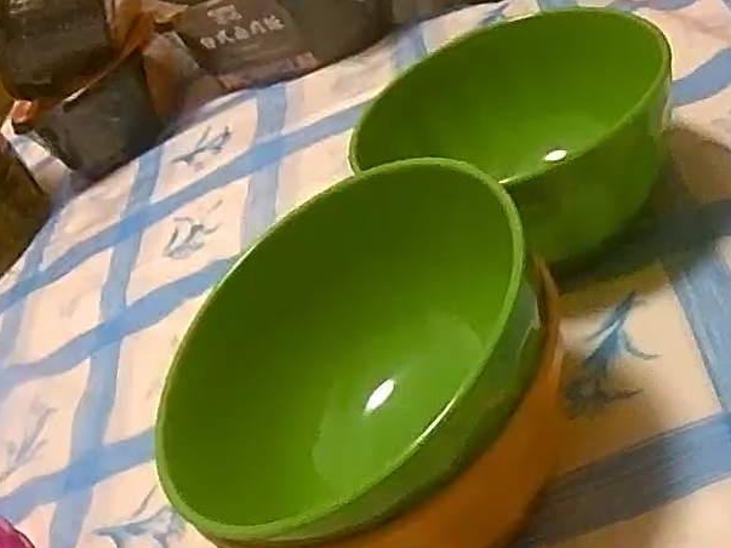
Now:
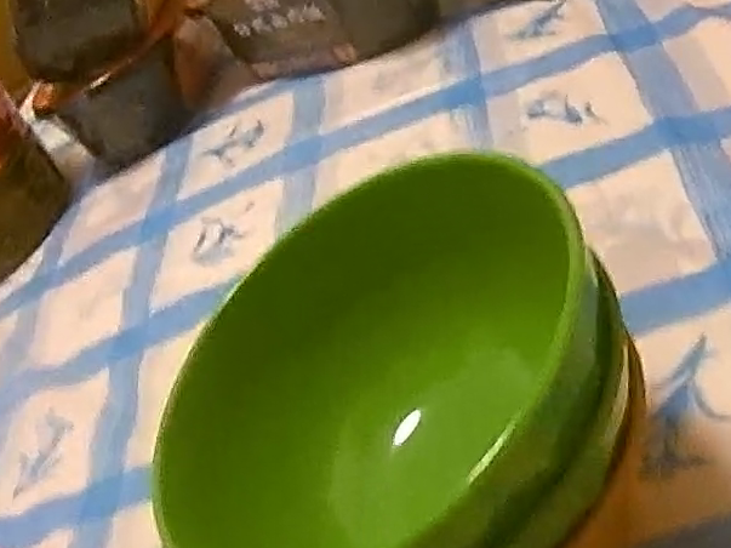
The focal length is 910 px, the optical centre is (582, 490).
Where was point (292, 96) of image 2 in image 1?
[257, 103]
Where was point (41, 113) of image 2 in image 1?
[21, 128]
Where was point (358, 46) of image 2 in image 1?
[317, 54]
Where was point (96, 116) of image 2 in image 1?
[72, 129]
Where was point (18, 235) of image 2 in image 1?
[2, 246]
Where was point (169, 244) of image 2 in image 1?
[143, 243]
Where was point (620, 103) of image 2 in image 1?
hidden
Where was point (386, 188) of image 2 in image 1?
moved
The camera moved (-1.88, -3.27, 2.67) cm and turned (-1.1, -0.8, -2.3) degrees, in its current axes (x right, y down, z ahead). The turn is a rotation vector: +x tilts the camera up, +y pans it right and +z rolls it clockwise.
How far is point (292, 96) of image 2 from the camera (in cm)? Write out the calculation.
Same point in image 1: (257, 103)
Lens distortion: too large to triangulate
Depth ~ 59.1 cm
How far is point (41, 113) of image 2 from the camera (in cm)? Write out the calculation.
Same point in image 1: (21, 128)
Lens distortion: too large to triangulate
Depth ~ 56.3 cm
